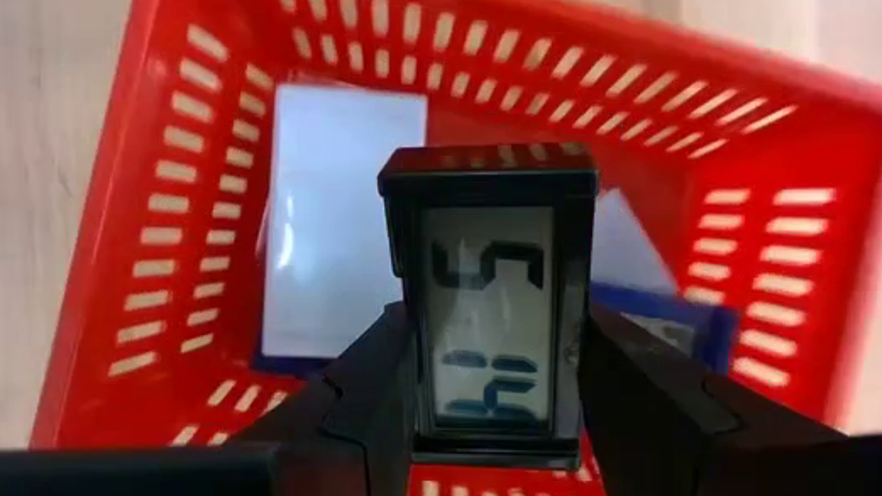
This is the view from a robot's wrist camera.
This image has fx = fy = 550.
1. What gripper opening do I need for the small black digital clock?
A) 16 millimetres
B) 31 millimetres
B
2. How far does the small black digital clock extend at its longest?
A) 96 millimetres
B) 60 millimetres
B
